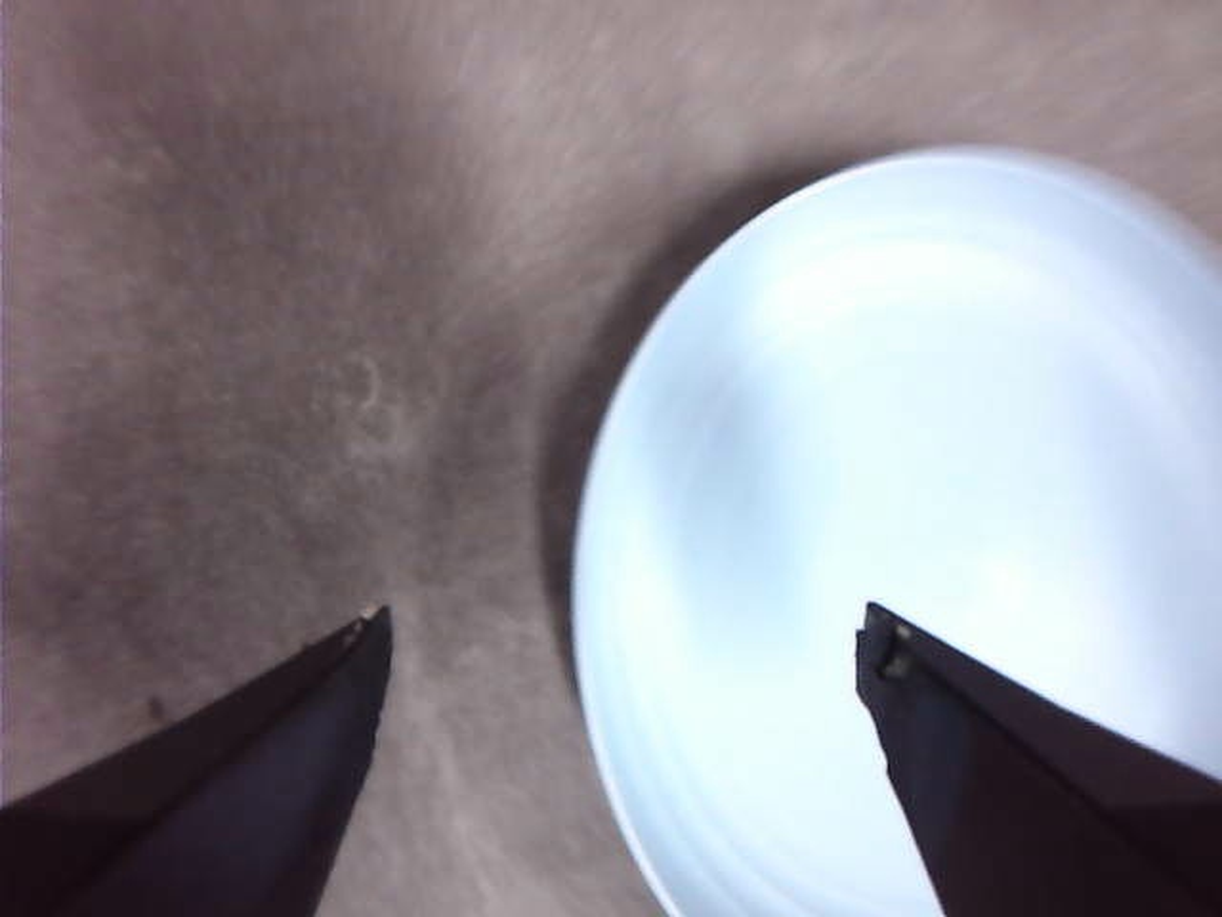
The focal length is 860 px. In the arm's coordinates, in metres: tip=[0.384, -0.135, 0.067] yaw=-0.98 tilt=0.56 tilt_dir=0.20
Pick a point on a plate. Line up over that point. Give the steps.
Plate: at (930, 396)
Going straight down, the gripper lands at: (570, 625)
Offset right in the image ≈ 0.091 m
Offset up in the image ≈ 0.055 m
Image right, in the arm's axes = (cos(yaw), sin(yaw)) = (cos(-0.98), sin(-0.98)) = (0.557, -0.830)
Image up, in the arm's axes = (-sin(yaw), cos(yaw)) = (0.830, 0.557)
Move = offset right × image right + offset up × image up = 0.091 × (0.557, -0.830) + 0.055 × (0.830, 0.557) = (0.096, -0.045) m
Target = tip + move = (0.384, -0.135) + (0.096, -0.045) = (0.480, -0.180) m
Length of the move = √(0.096² + (-0.045)²) = 0.106 m
Lined up to begin with (within 0.02 m)? 0.106 ≥ 0.02, so no
